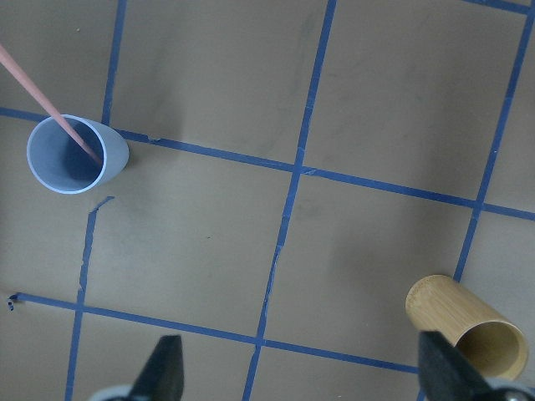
**Question:** Is the cylinder @ (439,304) less than 820 mm from where the fingers end? Yes or no?
**Answer:** Yes

